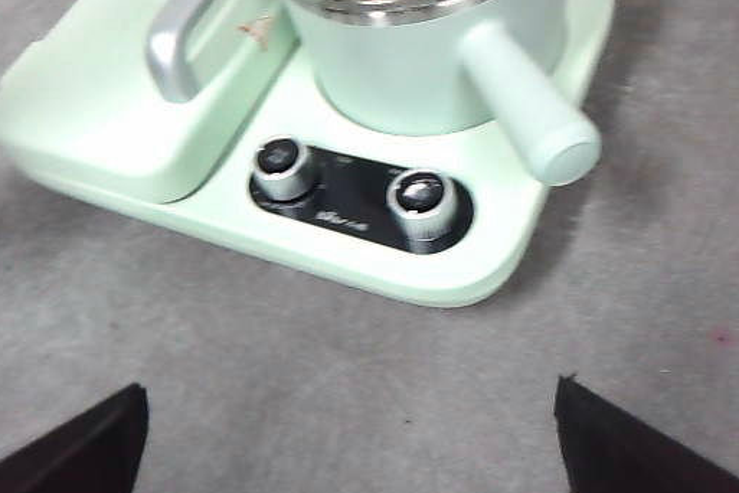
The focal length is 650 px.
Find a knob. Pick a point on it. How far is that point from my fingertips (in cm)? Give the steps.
Where the fingertips would meet: pixel (354, 403), depth ~ 12.3 cm
Knob: pixel (421, 195), depth ~ 32.5 cm
Ahead = object depth - fingertip depth = 32.5 - 12.3 = 20.2 cm
Right of the fingertips ~ 3.5 cm
Down from the fingertips ~ -5.6 cm
Distance = sqrt(ahead**2 + right**2 + down**2) = sqrt(20.2**2 + 3.5**2 + (-5.6)**2) = 21.3 cm
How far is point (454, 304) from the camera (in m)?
0.330
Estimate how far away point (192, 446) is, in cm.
36.2
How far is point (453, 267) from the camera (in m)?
0.320
